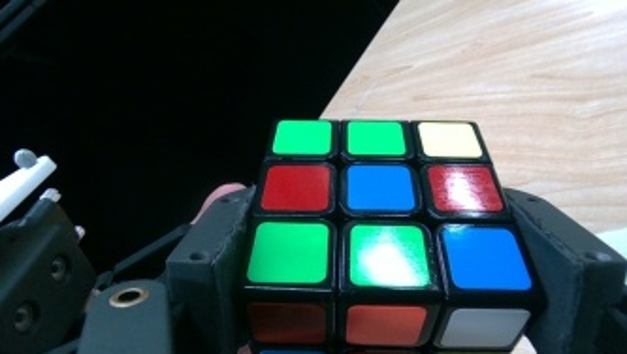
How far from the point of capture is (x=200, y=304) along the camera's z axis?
0.069 metres

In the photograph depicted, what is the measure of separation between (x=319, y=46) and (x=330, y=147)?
1.107 metres

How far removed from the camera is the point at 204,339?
0.231 ft

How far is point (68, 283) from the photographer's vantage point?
135 mm

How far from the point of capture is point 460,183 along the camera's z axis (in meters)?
0.091

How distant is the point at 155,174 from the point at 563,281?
3.132 ft

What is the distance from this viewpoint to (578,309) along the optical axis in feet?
0.215

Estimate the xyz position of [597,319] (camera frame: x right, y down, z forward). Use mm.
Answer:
(49, 24, 66)

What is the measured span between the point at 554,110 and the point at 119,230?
2.906 feet

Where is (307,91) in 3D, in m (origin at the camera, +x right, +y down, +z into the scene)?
(-0.013, -0.232, 1.124)

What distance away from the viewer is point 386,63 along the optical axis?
0.480 meters

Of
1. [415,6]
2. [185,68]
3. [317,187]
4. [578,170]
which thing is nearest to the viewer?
[317,187]

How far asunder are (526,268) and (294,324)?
0.046 m

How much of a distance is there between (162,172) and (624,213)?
90.3 centimetres

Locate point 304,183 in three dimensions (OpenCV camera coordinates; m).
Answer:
(-0.002, 0.002, 0.093)

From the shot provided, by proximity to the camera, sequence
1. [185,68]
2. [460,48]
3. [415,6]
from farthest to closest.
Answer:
1. [185,68]
2. [415,6]
3. [460,48]

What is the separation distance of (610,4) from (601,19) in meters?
0.014

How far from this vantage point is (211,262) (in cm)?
6.7

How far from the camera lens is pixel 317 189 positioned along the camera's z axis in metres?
0.091

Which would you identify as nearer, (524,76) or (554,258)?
(554,258)

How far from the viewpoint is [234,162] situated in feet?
3.357

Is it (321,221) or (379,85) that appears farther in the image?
(379,85)

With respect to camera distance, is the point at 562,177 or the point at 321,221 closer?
the point at 321,221
